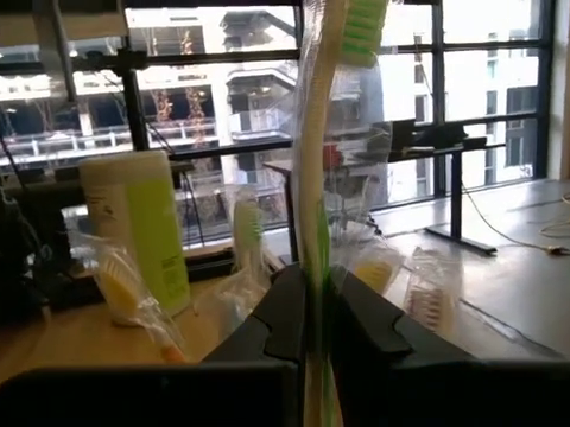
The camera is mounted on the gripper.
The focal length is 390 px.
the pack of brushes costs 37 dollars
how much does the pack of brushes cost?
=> the pack costs 37 dollars.
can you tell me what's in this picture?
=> a black gripper holds a plastic-wrapped toothbrush upright over a table with more wrapped brushes and a white and green container, with big windows behind.
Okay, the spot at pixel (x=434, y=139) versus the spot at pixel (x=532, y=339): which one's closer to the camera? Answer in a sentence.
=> The spot at pixel (x=532, y=339) is the nearer one.
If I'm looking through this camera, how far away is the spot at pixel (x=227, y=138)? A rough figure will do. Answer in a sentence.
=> That's 3.6 m.
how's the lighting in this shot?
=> bright windows behind, dim foreground
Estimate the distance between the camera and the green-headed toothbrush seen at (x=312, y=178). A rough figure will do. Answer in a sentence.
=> It's roughly 0.1 m from the lens.
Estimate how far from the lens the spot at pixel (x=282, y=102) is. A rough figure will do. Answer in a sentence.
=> The camera is 3.7 m from the spot at pixel (x=282, y=102).
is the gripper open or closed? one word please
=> closed
